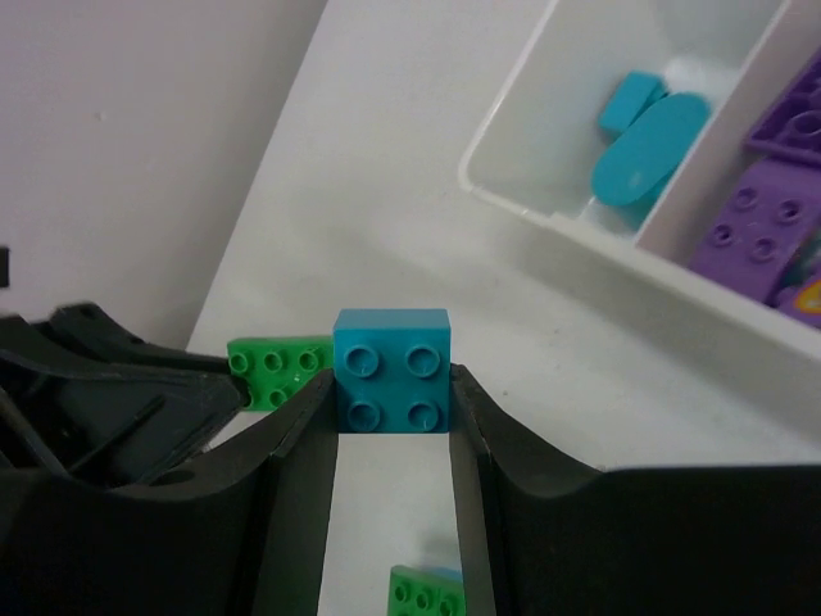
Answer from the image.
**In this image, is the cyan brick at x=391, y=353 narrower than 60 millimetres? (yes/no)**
yes

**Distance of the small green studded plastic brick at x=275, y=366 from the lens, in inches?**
About 8.3 inches.

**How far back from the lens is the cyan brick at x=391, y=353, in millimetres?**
Somewhere near 132 millimetres.

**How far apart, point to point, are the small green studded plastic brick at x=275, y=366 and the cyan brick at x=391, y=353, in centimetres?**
Close to 9.4 centimetres.

